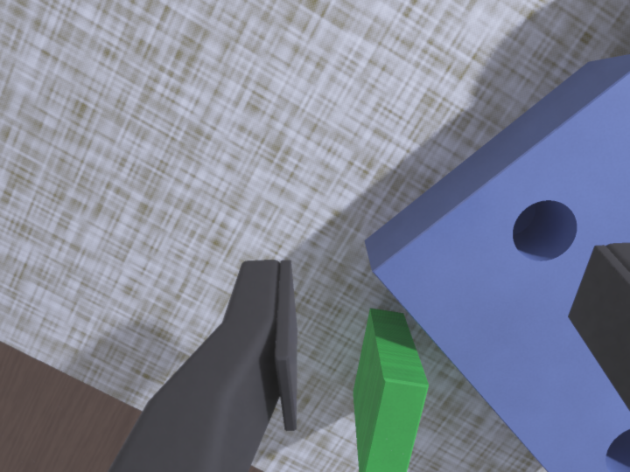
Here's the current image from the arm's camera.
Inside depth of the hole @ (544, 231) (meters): 0.035
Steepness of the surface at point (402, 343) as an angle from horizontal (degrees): 90
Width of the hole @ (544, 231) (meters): 0.023
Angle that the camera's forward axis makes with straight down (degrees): 15
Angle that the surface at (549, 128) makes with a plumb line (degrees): 1
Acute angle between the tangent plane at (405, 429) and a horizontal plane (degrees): 0
